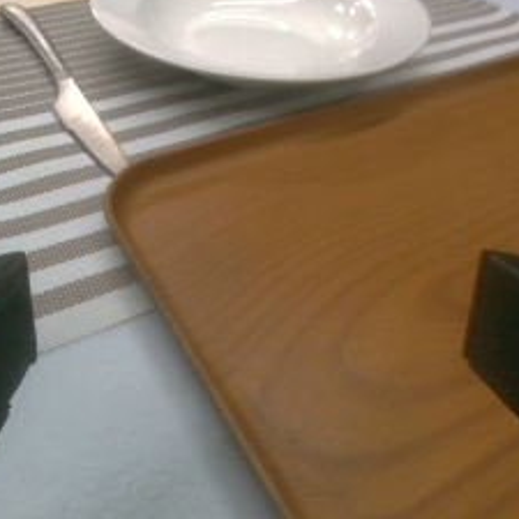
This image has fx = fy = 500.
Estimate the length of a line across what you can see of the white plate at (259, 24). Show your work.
Actual size ≈ 19.4 cm
Edges: (102, 25), (427, 25)
Size in pixels = 427 − 102 = 325 px
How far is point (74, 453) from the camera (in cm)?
15.2
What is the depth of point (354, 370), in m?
0.172
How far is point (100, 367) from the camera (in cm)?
17.1
